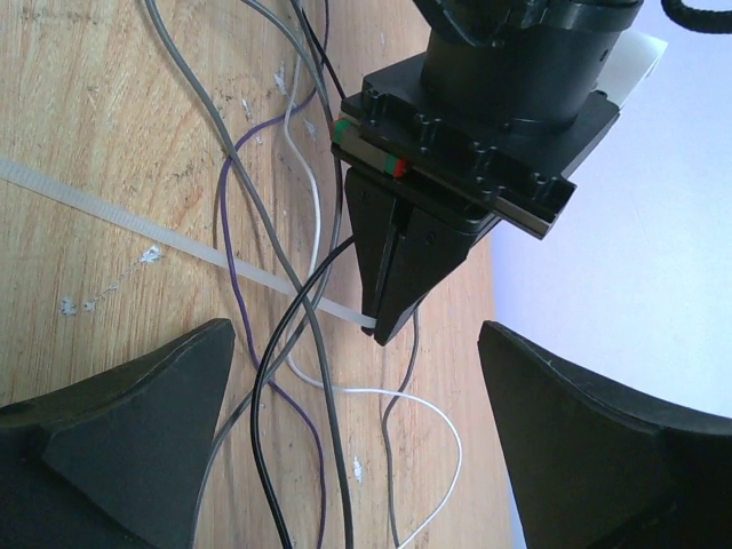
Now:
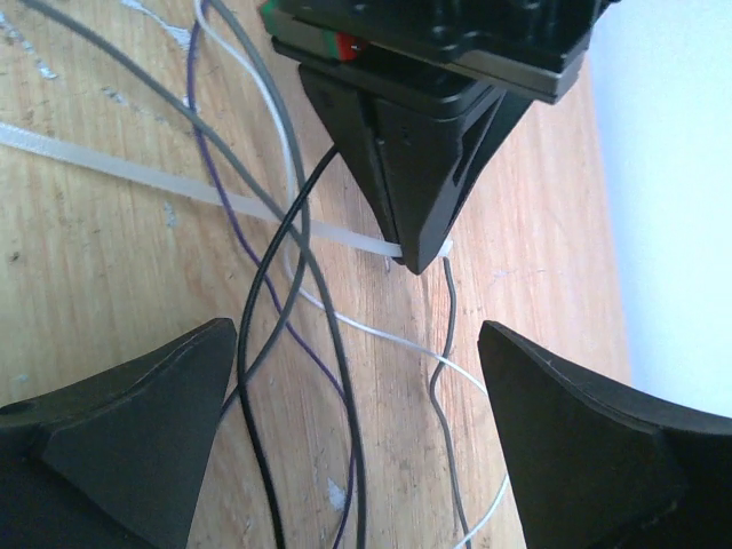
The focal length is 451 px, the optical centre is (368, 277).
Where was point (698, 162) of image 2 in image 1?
[554, 269]
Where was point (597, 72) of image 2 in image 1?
hidden
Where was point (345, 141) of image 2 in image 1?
moved
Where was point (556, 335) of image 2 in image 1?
[466, 383]
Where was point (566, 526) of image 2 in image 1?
on the gripper
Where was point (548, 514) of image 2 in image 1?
on the gripper
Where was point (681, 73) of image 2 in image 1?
hidden
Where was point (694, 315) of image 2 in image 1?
hidden
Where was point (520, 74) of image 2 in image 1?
moved
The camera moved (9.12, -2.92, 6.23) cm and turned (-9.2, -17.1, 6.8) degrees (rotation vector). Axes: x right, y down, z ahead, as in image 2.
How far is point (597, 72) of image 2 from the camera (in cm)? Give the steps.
In image 1: hidden, so can't triangulate
Depth by eye ≈ 52.3 cm
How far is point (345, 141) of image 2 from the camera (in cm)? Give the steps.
In image 1: it moved, so can't triangulate
Depth by eye ≈ 13.2 cm
